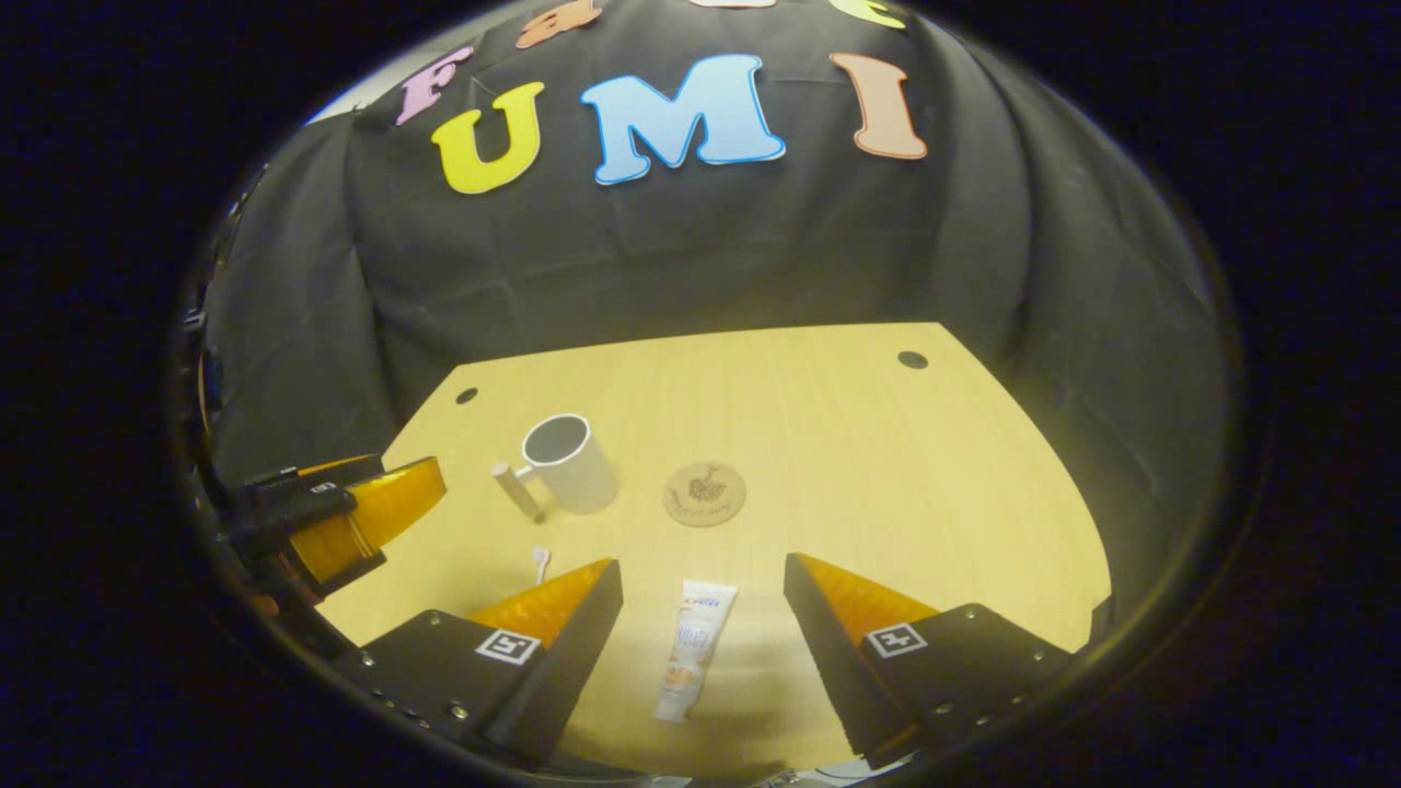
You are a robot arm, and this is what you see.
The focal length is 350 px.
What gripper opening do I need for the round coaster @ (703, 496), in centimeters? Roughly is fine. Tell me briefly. 9 cm wide.
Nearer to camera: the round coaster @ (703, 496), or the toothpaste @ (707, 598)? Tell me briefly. Looks like the toothpaste.
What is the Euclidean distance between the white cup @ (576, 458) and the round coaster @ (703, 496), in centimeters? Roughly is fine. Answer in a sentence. It's about 15 cm.
